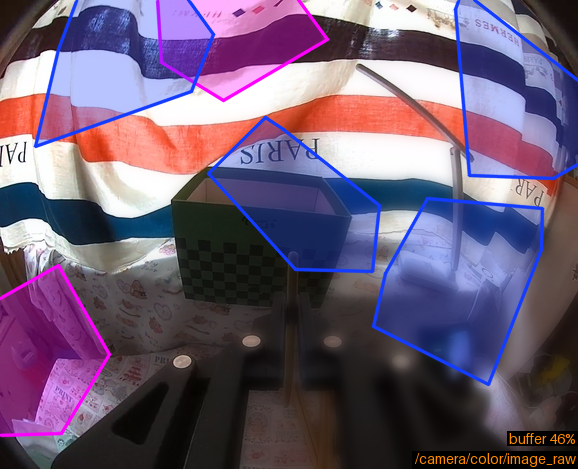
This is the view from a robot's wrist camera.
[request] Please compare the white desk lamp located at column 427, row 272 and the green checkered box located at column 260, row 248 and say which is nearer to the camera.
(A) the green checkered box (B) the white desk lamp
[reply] A
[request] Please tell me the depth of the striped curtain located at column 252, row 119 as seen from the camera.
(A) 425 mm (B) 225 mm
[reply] B
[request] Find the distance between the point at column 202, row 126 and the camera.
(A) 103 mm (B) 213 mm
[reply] B
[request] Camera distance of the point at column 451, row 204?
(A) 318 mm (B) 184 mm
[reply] A
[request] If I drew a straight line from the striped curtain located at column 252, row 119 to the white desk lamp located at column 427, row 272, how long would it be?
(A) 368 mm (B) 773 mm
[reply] A
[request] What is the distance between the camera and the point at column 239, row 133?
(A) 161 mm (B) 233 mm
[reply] B
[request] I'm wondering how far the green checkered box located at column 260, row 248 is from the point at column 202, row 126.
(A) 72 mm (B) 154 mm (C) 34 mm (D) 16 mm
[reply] B
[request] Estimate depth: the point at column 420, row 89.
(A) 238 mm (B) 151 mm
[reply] A
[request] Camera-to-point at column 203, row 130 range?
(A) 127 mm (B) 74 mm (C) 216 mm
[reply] C
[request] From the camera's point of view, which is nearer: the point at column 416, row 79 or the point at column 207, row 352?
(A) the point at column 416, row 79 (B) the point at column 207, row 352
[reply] A
